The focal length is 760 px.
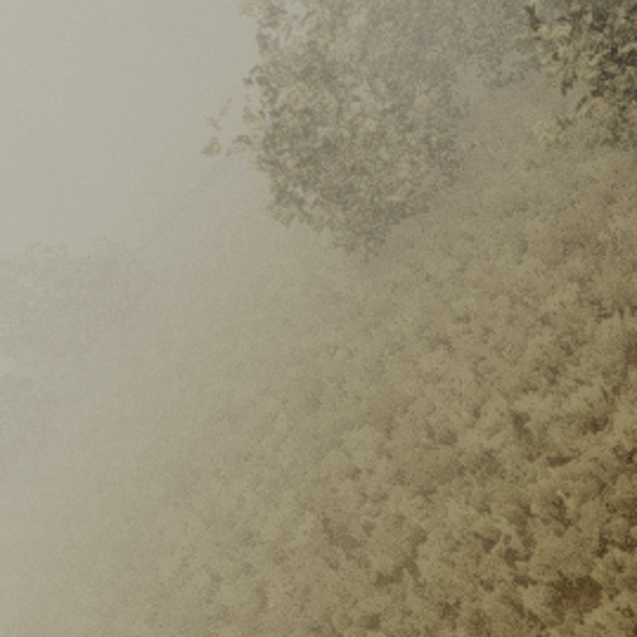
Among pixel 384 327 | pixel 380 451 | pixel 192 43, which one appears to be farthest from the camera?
pixel 192 43

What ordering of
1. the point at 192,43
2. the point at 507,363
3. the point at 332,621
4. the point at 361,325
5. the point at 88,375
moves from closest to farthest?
the point at 332,621 < the point at 507,363 < the point at 361,325 < the point at 88,375 < the point at 192,43

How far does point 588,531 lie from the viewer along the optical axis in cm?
870

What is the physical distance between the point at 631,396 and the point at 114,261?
25.6 meters

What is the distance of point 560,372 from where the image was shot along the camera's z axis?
11.5 metres

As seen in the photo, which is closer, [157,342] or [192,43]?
[157,342]

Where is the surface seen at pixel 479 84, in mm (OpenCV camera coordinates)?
(4010, -5999, 20997)

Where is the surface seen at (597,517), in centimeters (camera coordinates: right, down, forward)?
(312, 231, 895)

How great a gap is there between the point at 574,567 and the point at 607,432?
1843 millimetres

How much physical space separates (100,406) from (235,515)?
45.5 ft

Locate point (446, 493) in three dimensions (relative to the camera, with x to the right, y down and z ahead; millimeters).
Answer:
(1767, 2567, 11046)

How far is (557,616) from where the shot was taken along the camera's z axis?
28.3 ft

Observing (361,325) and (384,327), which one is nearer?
(384,327)

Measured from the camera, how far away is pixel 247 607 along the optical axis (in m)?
12.3

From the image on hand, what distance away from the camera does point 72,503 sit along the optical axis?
72.2ft

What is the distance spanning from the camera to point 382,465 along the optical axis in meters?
12.3

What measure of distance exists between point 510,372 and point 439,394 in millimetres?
1215

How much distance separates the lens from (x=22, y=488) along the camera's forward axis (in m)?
28.3

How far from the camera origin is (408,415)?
1260cm

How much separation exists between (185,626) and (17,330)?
1980cm

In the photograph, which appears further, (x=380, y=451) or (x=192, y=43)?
(x=192, y=43)

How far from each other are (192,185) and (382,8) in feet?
86.2

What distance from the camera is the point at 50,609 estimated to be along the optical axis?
57.5 ft
